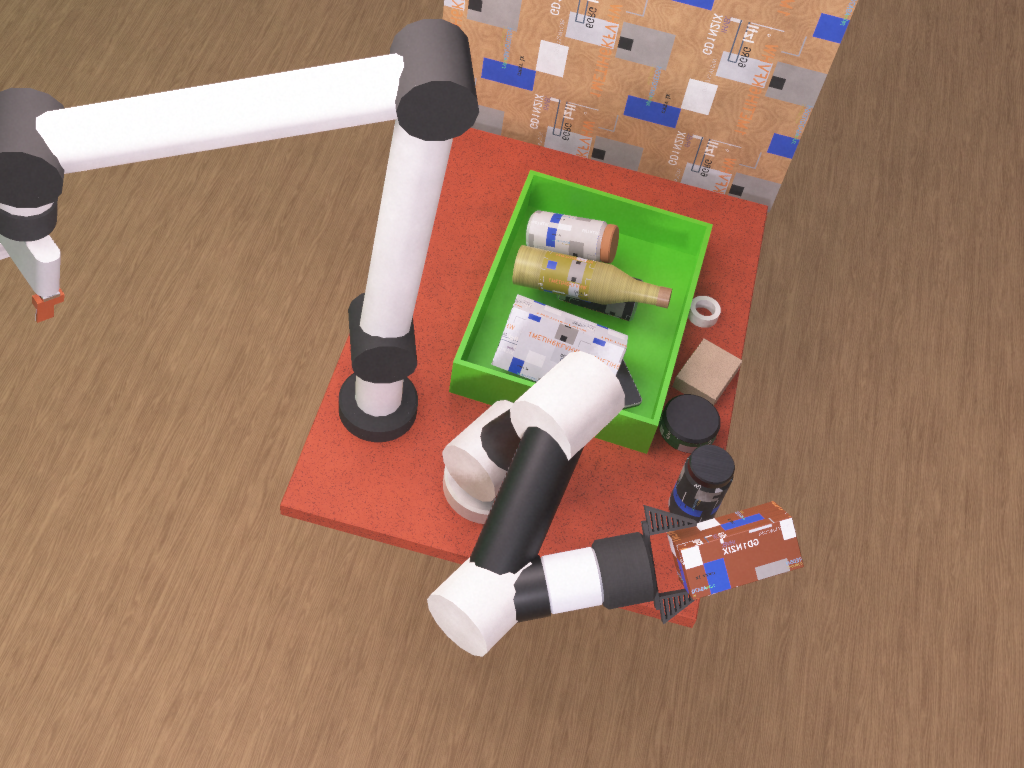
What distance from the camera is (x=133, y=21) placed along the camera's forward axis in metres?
3.550

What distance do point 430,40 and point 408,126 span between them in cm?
8.9

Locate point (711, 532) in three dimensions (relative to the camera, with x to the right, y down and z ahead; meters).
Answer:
(0.233, 0.174, 1.523)

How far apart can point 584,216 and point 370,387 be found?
53.3 centimetres

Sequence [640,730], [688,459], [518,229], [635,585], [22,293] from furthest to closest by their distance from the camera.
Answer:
[22,293]
[640,730]
[518,229]
[688,459]
[635,585]

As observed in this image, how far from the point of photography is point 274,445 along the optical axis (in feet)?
9.351

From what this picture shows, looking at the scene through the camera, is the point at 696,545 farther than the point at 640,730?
No

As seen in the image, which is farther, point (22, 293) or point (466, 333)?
point (22, 293)

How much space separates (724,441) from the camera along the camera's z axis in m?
1.901

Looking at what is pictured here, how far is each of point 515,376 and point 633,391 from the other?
0.175m

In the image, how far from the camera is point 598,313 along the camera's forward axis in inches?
78.91

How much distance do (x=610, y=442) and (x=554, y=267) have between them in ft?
0.879

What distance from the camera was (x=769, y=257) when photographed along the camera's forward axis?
10.954 feet

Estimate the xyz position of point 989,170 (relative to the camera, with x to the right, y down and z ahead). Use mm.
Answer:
(1329, -594, 3622)

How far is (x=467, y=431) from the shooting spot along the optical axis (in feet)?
5.601

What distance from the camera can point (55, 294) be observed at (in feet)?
4.866

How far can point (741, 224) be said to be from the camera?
215.1 cm
